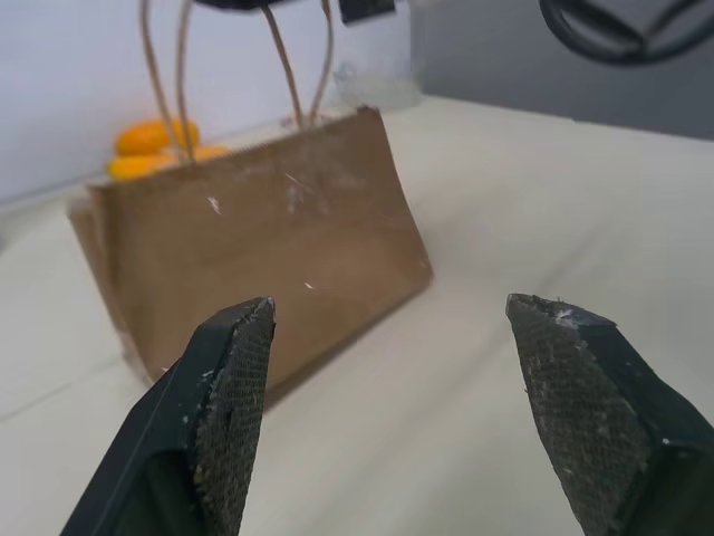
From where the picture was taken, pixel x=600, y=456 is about 6.6cm away.
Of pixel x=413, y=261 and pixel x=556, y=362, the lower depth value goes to pixel x=556, y=362.
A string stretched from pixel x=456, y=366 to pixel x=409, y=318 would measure 5.1cm.
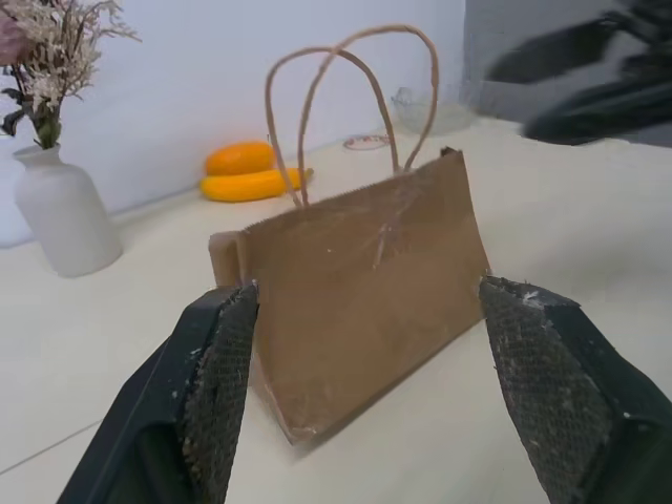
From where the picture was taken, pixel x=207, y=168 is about 68.2cm away.
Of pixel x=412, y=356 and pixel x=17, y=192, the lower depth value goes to pixel x=412, y=356.
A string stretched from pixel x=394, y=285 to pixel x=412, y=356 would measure 5.0cm.
